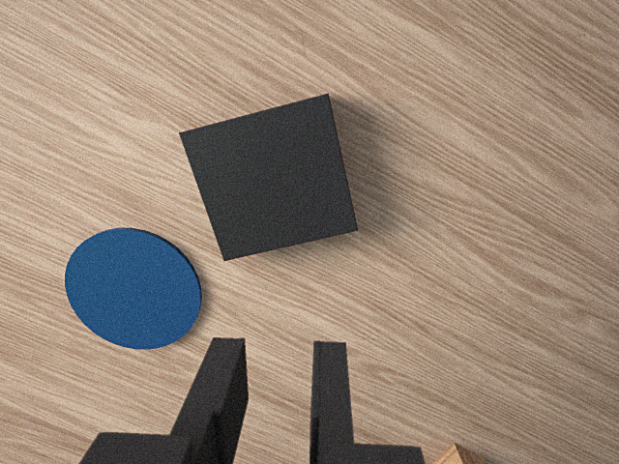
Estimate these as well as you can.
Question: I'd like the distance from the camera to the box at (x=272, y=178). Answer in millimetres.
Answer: About 199 mm.

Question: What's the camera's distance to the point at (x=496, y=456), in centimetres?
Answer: Maybe 29.3 cm.

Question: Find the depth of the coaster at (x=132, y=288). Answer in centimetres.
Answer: That's 24.2 cm.

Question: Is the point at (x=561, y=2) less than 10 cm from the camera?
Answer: no

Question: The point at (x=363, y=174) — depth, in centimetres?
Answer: About 22.0 cm from the camera.

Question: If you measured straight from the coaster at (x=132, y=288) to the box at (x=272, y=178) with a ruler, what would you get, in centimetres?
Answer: Close to 12.6 cm.

